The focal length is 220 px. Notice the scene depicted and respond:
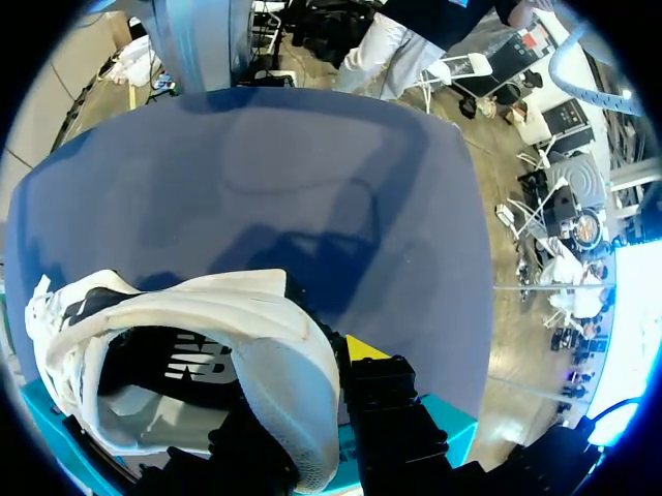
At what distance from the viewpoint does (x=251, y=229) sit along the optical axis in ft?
0.979

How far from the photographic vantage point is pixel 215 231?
0.283 meters

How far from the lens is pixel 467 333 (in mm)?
396

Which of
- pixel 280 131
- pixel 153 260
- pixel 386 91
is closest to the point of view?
pixel 153 260

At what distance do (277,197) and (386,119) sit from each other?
11.55 inches

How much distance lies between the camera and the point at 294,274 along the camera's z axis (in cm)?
30.9

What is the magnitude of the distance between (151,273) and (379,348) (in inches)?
15.05

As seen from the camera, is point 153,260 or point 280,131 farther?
point 280,131

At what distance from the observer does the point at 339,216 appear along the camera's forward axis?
0.337 metres

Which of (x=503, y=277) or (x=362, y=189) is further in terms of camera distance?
(x=503, y=277)

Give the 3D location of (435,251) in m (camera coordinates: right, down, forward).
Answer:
(0.205, -0.003, 0.386)

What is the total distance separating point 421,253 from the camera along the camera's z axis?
1.230 ft

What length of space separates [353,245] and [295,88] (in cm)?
33.4

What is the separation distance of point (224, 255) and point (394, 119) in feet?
1.411

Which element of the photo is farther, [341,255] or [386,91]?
[386,91]

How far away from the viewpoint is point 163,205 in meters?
0.261

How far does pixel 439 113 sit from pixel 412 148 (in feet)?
5.967

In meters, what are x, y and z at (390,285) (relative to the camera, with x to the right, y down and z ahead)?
(0.101, 0.054, 0.350)

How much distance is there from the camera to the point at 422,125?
42.2 centimetres

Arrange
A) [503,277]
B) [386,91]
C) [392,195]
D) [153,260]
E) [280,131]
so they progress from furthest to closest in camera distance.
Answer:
[503,277] → [386,91] → [392,195] → [280,131] → [153,260]

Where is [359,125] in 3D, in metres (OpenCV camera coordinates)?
(0.058, -0.247, 0.370)

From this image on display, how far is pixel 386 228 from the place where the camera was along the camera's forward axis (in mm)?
359

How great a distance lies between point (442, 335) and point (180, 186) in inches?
21.23
